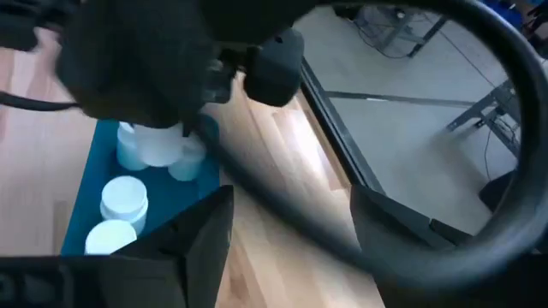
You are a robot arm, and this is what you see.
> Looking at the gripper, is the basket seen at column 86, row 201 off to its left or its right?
Left.
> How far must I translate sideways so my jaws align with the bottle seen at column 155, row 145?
10.7 centimeters to the left.
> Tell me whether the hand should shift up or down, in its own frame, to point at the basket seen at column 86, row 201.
Down.
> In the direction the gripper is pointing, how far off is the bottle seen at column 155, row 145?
12.2 centimeters.
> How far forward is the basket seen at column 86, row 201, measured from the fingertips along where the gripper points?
12.2 centimeters.
